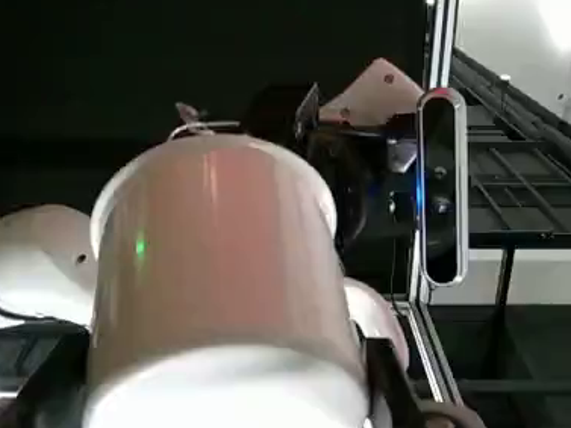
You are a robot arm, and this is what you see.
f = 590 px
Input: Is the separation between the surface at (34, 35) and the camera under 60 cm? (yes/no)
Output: no
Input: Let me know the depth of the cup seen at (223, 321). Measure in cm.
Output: It's roughly 11.7 cm from the lens.
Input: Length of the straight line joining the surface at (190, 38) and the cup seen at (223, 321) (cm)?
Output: Just about 117.6 cm.
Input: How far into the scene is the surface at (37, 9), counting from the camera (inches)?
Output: 46.8 in, roughly.
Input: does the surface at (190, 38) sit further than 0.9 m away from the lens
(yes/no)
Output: yes
